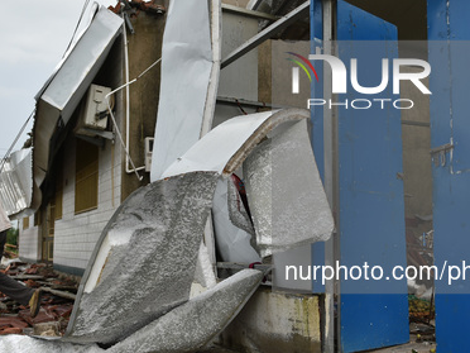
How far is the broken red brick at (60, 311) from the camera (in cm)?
618.8
